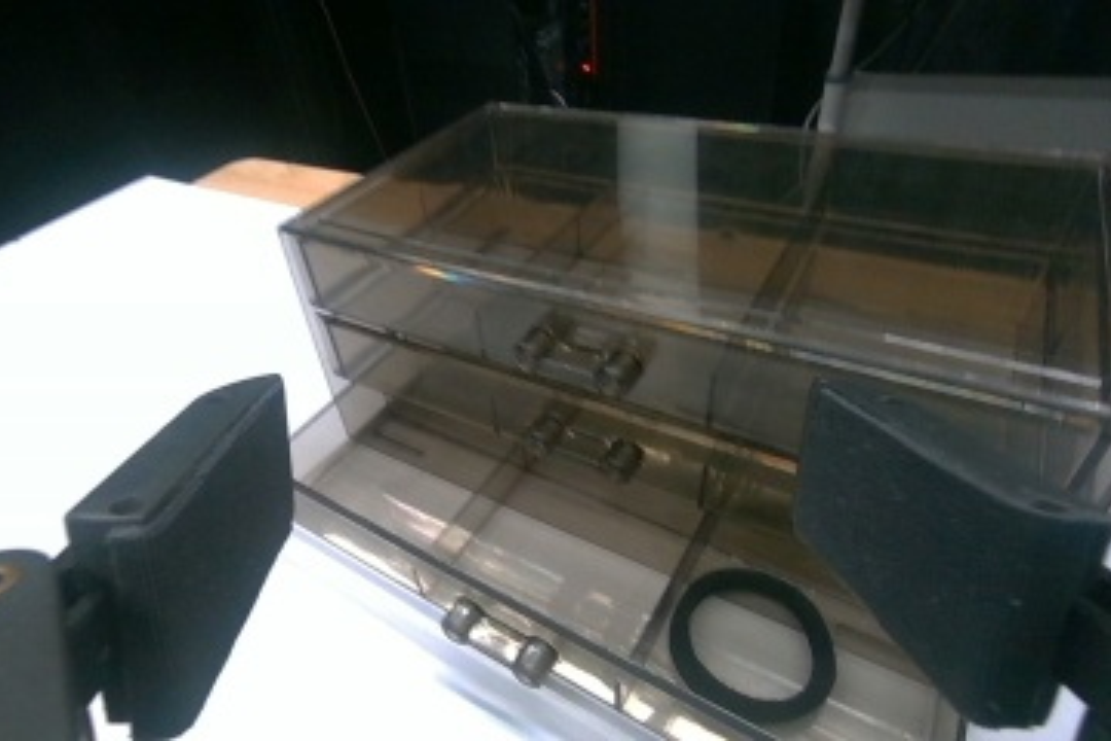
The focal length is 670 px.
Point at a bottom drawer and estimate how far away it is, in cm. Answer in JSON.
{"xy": [547, 510], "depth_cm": 24.7}
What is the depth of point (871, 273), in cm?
23.6
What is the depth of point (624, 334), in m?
0.173
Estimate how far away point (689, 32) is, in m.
1.673
